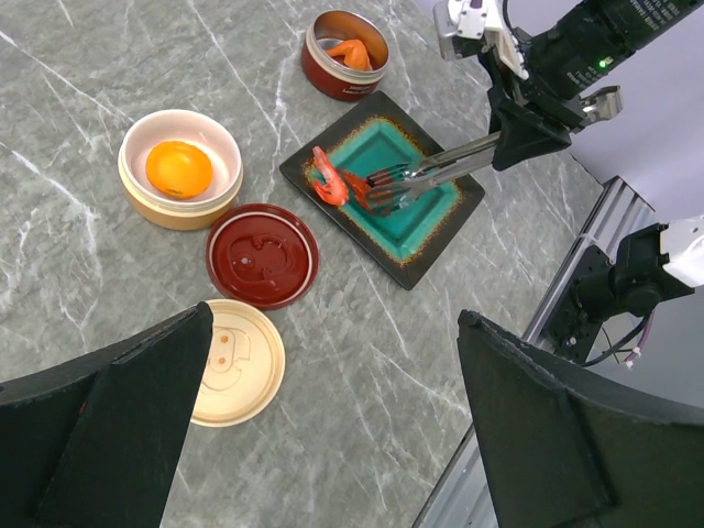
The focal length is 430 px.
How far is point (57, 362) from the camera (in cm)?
36.5
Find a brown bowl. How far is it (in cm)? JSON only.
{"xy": [338, 81], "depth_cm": 55.5}
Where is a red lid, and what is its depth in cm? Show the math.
Pixel: (260, 248)
Endpoints: (209, 235), (315, 274)
Span in pixels = √((315 − 209)² + (274 − 235)²) = 113 px
Actual span ≈ 11.7 cm
Distance = focal length × actual span ÷ span in pixels = 430 × 11.7 ÷ 113 = 44.5 cm
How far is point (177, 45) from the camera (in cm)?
52.9
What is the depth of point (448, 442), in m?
0.466
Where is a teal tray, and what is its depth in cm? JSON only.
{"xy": [375, 136], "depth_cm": 57.3}
